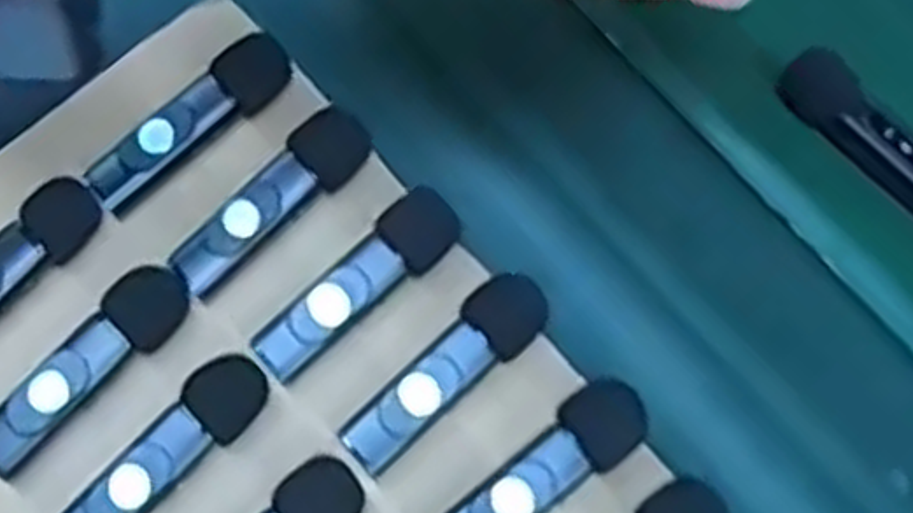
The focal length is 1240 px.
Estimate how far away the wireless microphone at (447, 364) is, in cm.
32.2
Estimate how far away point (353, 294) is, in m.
0.322
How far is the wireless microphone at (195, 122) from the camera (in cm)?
34.2
